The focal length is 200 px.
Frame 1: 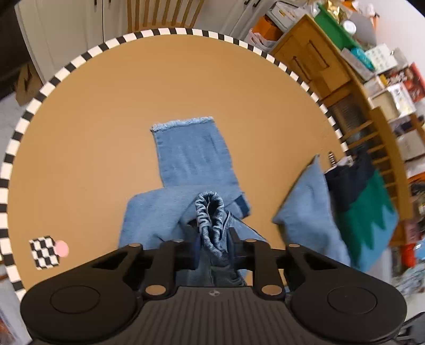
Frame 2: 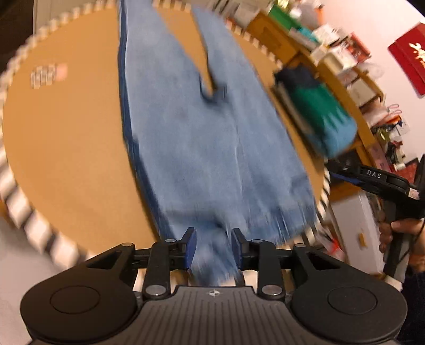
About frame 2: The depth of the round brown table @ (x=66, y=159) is 22 cm.
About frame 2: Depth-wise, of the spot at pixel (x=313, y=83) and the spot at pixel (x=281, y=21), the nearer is the spot at pixel (x=313, y=83).
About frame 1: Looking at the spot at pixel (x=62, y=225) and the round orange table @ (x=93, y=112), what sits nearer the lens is the spot at pixel (x=62, y=225).
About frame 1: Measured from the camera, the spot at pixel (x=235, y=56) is 44 cm away.
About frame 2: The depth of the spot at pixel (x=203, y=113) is 33 cm.
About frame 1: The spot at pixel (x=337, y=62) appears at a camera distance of 67 cm.
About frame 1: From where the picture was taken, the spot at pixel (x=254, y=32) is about 98 cm away.
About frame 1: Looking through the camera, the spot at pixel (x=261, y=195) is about 37 cm away.
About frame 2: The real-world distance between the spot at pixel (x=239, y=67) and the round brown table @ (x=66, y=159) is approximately 46 cm.
